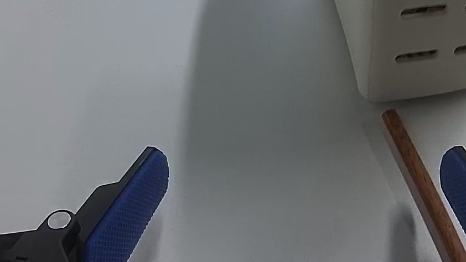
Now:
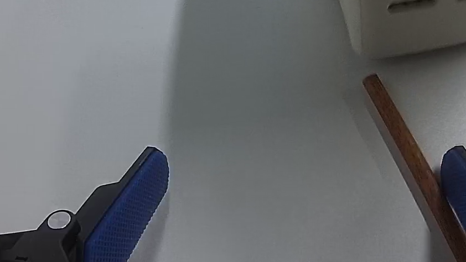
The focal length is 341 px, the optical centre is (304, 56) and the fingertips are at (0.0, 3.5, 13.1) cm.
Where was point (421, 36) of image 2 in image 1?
[422, 83]
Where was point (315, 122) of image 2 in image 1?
[323, 155]
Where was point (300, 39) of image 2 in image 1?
[311, 79]
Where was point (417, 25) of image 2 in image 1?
[419, 74]
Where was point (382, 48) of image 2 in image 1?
[387, 93]
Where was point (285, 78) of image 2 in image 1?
[296, 114]
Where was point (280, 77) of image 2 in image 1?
[291, 113]
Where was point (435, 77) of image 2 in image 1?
[432, 119]
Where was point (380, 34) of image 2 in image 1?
[385, 80]
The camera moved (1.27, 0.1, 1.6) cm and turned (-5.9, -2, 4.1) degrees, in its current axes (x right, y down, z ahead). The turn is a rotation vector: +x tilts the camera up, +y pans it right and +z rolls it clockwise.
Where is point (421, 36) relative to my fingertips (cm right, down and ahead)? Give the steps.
Same point in image 1: (422, 83)
Lens distortion: small
Without the rotation = (422, 83) rotated by (5.9, 2, -4.1) degrees = (436, 39)
Shift in x = 436 - 421 = 15 px
Pixels from centre = 436 - 304 = 132 px
Depth = (focal length * move right - pixels from centre * move ahead) / shift = (341 * 1.27 - 132 * 1.6) / 15 = (433.07 - 211.2) / 15 = 221.87 / 15 = 14.8 cm
Right of the camera ≈ 5.3 cm
Down from the camera ≈ -0.9 cm
Offset = (right, down, depth) - fingertips = (5.3, -0.9, 14.8) - (0.0, 3.5, 13.1) = (5.3, -4.4, 1.7) cm
Between the fingers? no
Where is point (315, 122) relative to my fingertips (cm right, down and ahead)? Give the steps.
Same point in image 1: (323, 155)
Lens distortion: small
Without the rotation = (323, 155) rotated by (5.9, 2, -4.1) degrees = (340, 116)
Shift in x = 340 - 315 = 25 px
Pixels from centre = 340 - 304 = 36 px
Depth = (focal length * move right - pixels from centre * move ahead) / shift = (341 * 1.27 - 36 * 1.6) / 25 = (433.07 - 57.6) / 25 = 375.47 / 25 = 15.0 cm
Right of the camera = (x - centre x) * depth / focal length = (315 - 304) * 15.0 / 341 = 0.5 cm
Down from the camera = (y - centre y) * depth / focal length = (122 - 56) * 15.0 / 341 = 2.9 cm
Offset = (right, down, depth) - fingertips = (0.5, 2.9, 15.0) - (0.0, 3.5, 13.1) = (0.5, -0.6, 1.9) cm
Between the fingers? no
